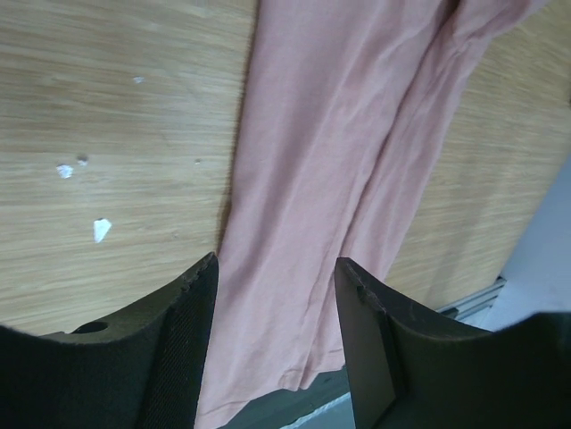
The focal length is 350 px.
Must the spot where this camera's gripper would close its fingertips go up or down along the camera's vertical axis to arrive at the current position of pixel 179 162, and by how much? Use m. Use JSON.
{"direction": "up", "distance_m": 0.052}

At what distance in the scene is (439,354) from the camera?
53 millimetres

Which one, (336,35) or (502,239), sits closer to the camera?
(336,35)

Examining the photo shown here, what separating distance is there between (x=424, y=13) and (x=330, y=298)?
0.895ft

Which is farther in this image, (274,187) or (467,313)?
(467,313)

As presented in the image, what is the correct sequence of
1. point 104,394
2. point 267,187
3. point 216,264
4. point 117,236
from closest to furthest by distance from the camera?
point 104,394 → point 216,264 → point 117,236 → point 267,187

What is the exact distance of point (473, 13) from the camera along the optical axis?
10.22 inches

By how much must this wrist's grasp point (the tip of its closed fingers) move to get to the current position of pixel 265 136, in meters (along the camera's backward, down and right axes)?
(-0.088, -0.072, -0.011)

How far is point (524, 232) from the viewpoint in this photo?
0.716m

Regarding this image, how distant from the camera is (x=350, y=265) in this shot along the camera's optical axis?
126mm

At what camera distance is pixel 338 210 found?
0.323m

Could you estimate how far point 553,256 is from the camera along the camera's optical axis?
698 mm

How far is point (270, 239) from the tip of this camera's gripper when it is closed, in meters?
0.124

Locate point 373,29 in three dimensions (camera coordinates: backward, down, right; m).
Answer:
(-0.248, -0.133, 0.062)

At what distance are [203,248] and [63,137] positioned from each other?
11.8 cm

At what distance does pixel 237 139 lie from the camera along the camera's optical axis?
0.233 meters

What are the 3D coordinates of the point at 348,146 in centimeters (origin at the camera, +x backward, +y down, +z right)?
(-28.9, -5.8, 5.1)

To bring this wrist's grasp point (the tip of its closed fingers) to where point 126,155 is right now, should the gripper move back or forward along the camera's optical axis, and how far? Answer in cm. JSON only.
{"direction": "forward", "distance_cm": 4.8}

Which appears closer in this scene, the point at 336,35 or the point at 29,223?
the point at 29,223

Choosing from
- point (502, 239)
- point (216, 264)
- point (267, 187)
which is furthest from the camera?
point (502, 239)

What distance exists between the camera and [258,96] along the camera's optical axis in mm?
222

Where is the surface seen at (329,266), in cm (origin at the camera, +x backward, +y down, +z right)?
(-35.3, 5.1, 4.4)

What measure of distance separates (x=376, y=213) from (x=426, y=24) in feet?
0.544

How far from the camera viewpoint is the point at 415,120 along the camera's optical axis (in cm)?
31.0

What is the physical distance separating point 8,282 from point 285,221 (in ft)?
0.598

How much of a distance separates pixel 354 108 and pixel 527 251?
2.192ft

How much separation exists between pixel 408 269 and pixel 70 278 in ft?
1.305
